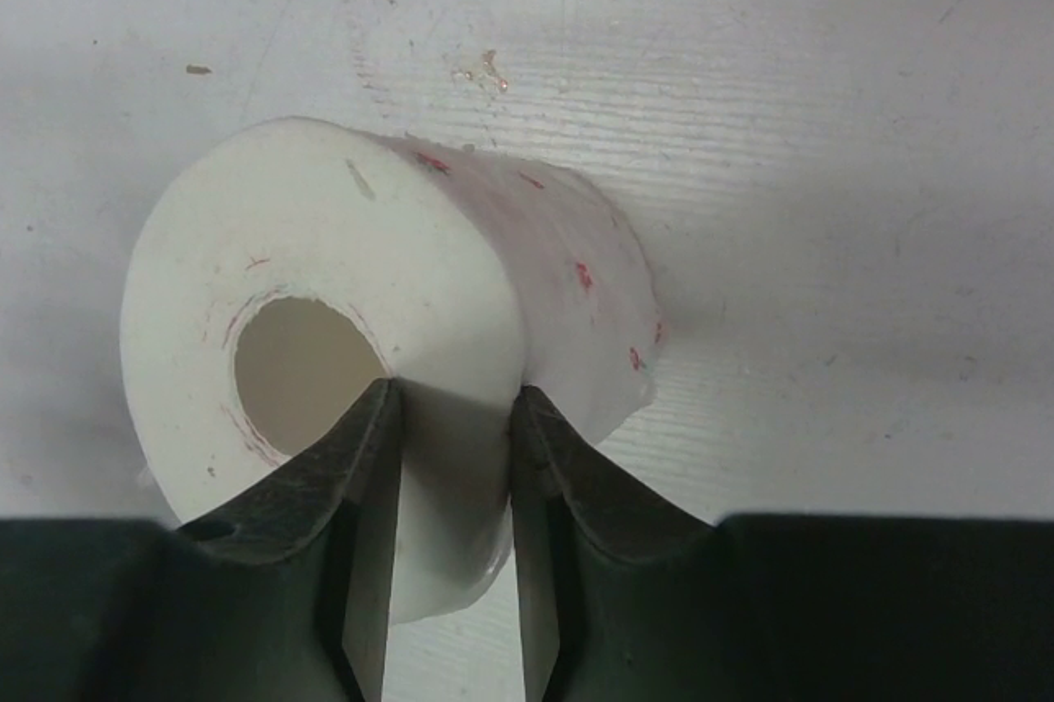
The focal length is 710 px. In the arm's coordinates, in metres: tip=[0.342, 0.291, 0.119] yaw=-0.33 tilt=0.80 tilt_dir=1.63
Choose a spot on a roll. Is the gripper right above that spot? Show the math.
Roll: at (355, 256)
Going straight down, the gripper lands at: (455, 395)
Offset right in the image ≈ -0.020 m
Offset up in the image ≈ 0.029 m
Image right, in the arm's axes = (cos(yaw), sin(yaw)) = (cos(-0.33), sin(-0.33)) = (0.946, -0.324)
Image up, in the arm's axes = (-sin(yaw), cos(yaw)) = (0.324, 0.946)
Move = offset right × image right + offset up × image up = -0.020 × (0.946, -0.324) + 0.029 × (0.324, 0.946) = (-0.010, 0.034) m
Target = tip + move = (0.342, 0.291) + (-0.010, 0.034) = (0.332, 0.325) m
Length of the move = √((-0.010)² + 0.034²) = 0.035 m
Lined up (within 0.02 m)? 0.035 ≥ 0.02, so no
